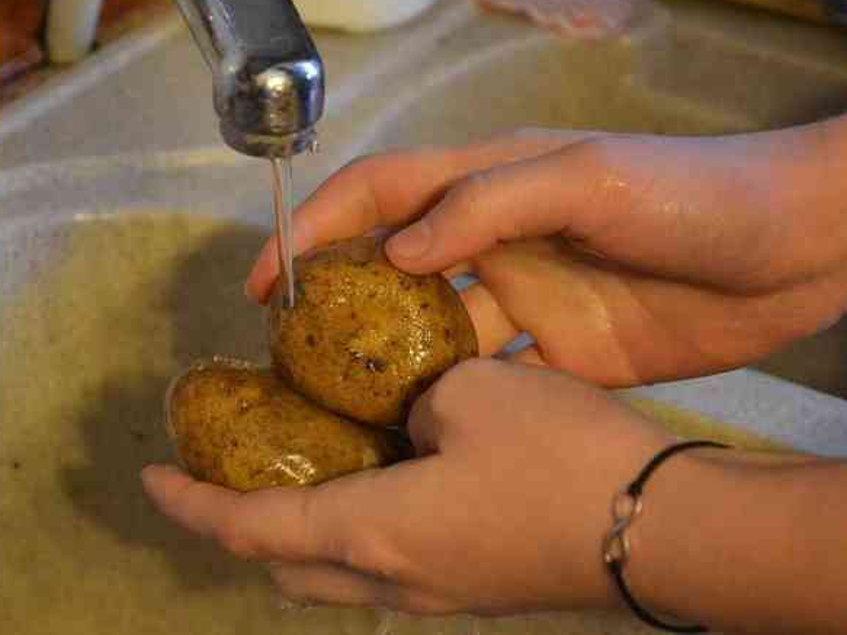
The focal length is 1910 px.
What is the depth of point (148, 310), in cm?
70.4
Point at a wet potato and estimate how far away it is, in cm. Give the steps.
Pixel: (263, 432)
Opposite edges: (167, 409), (400, 458)
Apparent span = sqrt((400 - 167)^2 + (458 - 409)^2) = 238 px
Physical span ≈ 7.2 cm
Distance from the camera = focal length * physical span / apparent span = 1910 * 7.2 / 238 = 57.8 cm
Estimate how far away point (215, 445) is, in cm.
57.4
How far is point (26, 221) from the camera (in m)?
0.675
